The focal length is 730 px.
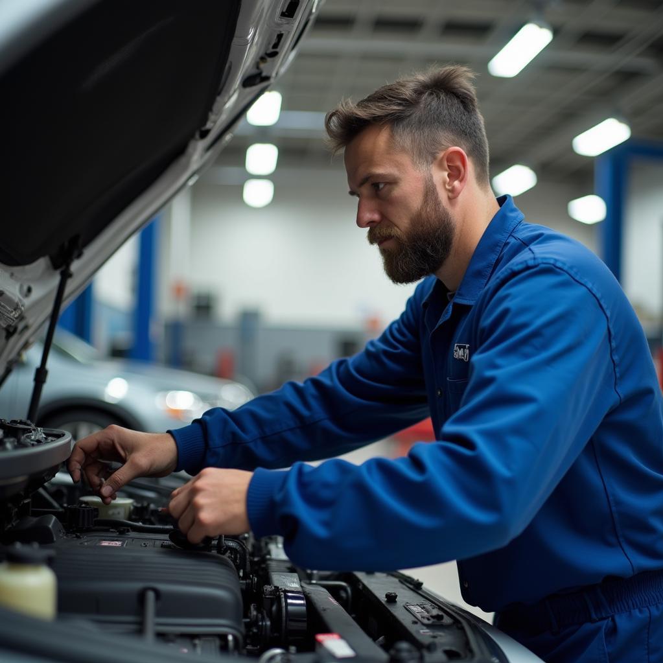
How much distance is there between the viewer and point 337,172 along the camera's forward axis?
14.4 meters

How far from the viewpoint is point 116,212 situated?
1773mm

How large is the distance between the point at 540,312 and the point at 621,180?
7.57 metres

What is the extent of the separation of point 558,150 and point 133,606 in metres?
13.0

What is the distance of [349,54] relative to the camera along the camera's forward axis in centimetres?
865

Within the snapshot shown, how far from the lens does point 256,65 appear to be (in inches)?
59.8

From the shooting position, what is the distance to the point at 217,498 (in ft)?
3.23

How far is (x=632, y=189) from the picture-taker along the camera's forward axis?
13.1m

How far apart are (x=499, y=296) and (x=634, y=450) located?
1.14 feet

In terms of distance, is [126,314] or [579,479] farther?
[126,314]

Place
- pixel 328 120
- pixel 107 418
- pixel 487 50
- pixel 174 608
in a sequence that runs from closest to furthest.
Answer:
pixel 174 608 < pixel 328 120 < pixel 107 418 < pixel 487 50

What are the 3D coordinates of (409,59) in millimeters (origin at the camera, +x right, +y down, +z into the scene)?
(938, -3276, 8845)

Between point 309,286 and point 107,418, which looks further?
point 309,286

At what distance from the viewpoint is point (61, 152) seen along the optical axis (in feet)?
4.20

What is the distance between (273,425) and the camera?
159 centimetres

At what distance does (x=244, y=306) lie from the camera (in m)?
14.0

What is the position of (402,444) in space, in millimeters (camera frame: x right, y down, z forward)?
(725, 1157, 7523)

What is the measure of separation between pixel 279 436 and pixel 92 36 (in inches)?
34.5

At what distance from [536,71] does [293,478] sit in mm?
9197

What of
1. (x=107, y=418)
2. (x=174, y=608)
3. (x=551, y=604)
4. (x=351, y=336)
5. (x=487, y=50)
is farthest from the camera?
(x=351, y=336)

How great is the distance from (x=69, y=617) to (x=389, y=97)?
1.00 metres

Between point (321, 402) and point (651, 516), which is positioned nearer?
point (651, 516)

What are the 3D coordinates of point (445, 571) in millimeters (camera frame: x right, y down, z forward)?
(587, 1238, 3775)
